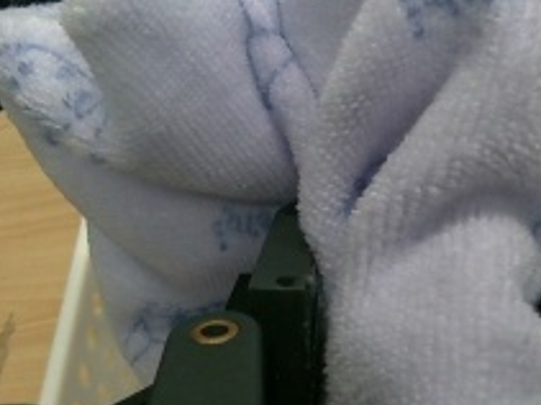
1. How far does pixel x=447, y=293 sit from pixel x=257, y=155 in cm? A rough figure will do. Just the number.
4
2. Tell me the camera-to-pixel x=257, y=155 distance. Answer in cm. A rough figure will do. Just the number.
9
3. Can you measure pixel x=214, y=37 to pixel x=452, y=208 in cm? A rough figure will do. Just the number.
5
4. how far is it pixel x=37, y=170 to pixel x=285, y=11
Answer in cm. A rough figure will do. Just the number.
35
